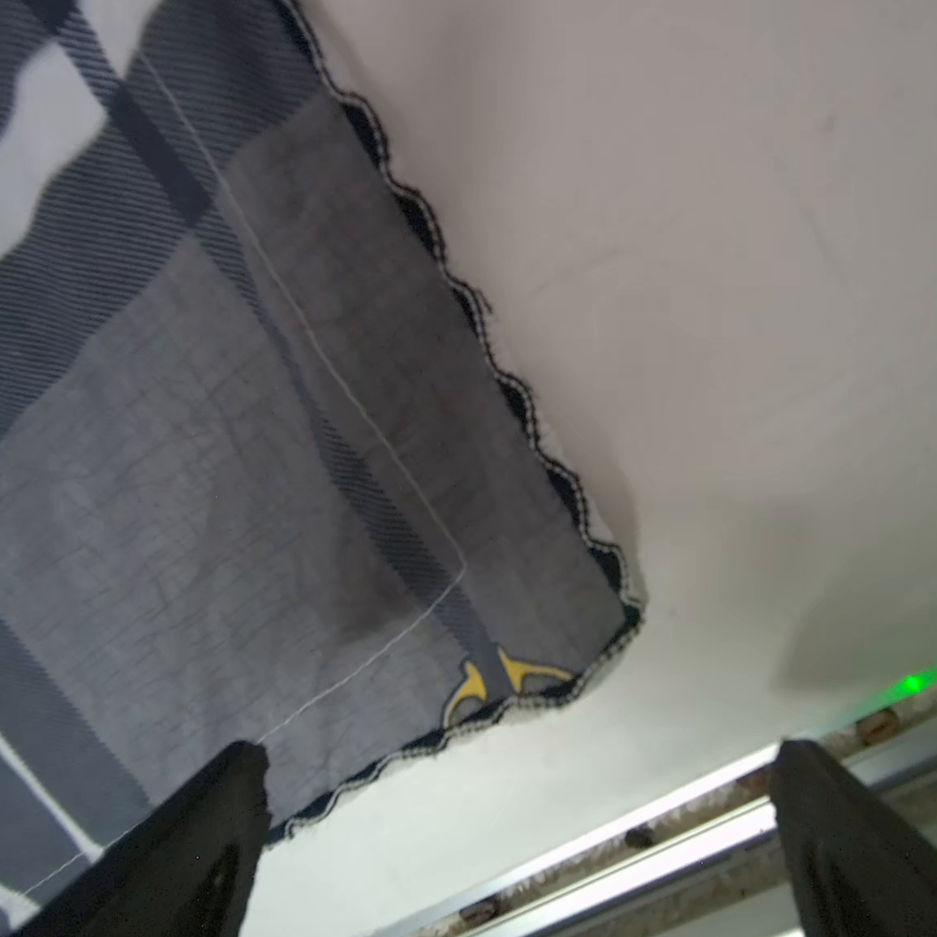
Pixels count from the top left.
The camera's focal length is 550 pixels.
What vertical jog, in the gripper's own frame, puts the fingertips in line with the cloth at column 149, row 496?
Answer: Up 3.0 centimetres
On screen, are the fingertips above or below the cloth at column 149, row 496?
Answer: Below
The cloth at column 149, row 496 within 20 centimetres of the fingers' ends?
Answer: Yes
